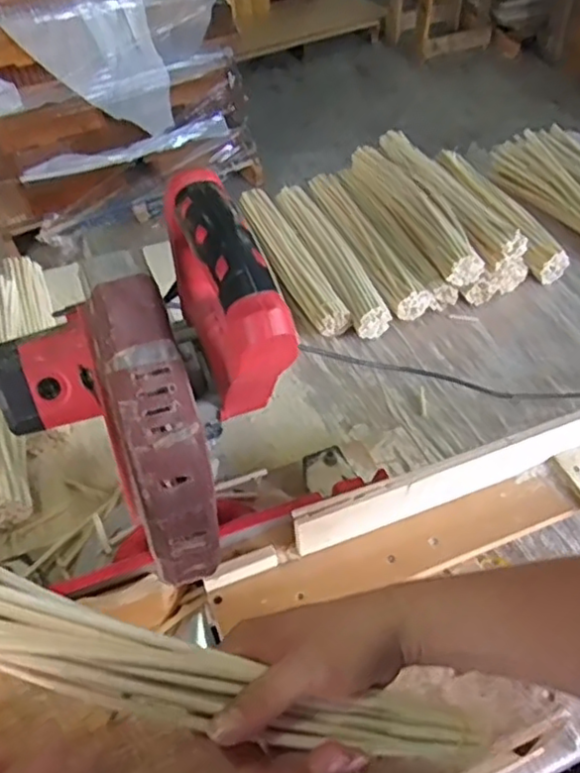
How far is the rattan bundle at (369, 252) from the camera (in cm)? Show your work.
Endpoints: (309, 180), (422, 315)
Physical span ≈ 30.7 cm
Span in the image = √((422 - 309)² + (315 - 180)²) = 176 px
Focal length ≈ 670 px
Depth = focal length · physical span / span in the image = 670 · 30.7 / 176 = 116.9 cm
